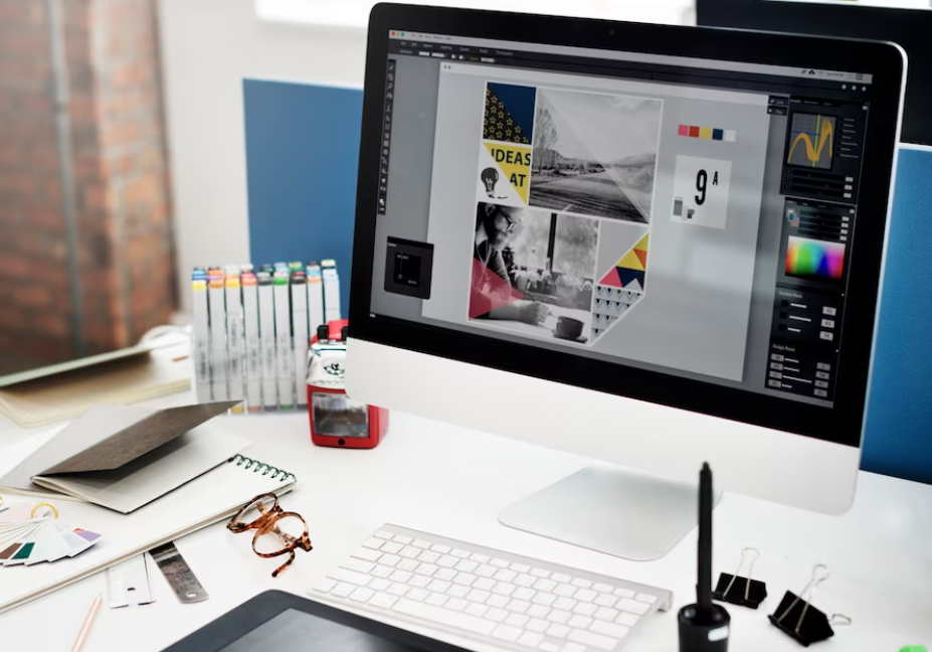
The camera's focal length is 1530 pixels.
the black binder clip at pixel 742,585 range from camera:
1.3 meters
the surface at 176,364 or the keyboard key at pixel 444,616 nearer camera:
the keyboard key at pixel 444,616
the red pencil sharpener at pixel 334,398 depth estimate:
1.5 meters
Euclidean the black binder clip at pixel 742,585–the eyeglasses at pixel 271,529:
0.4 meters
